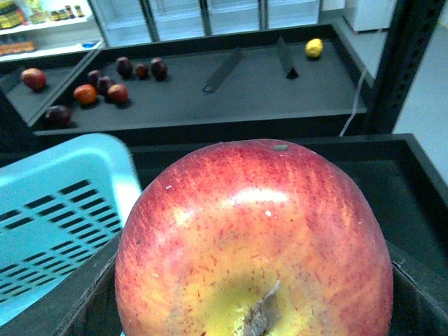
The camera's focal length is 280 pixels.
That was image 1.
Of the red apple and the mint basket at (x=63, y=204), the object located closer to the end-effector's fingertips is the red apple.
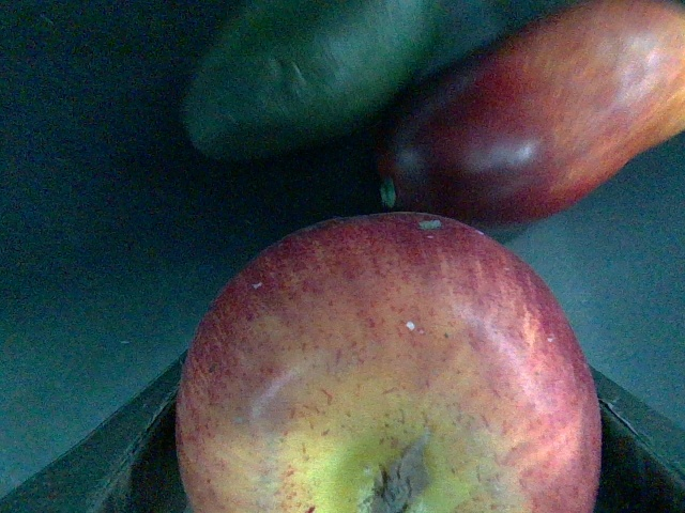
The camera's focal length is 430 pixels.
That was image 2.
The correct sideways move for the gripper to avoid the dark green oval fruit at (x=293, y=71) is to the right.
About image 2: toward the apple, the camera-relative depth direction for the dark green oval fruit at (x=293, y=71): closer
